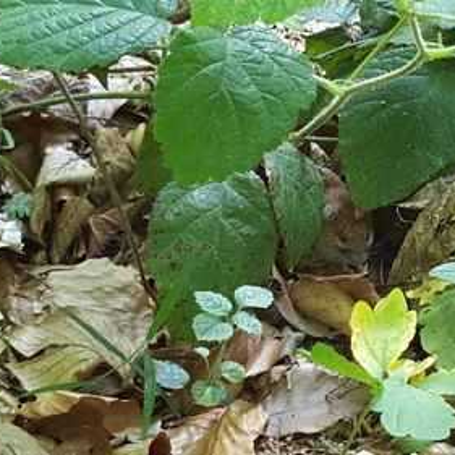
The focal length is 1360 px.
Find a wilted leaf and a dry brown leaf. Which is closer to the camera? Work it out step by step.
Wilted leaf: at (311, 400), depth ≈ 59.9 cm
Dry brown leaf: at (444, 225), depth ≈ 67.1 cm
Compare the depths: 59.9 < 67.1
Answer: wilted leaf
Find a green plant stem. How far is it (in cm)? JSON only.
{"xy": [106, 180], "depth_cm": 62.5}
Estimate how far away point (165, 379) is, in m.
0.576
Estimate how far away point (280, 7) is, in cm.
48.7
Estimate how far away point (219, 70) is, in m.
0.545
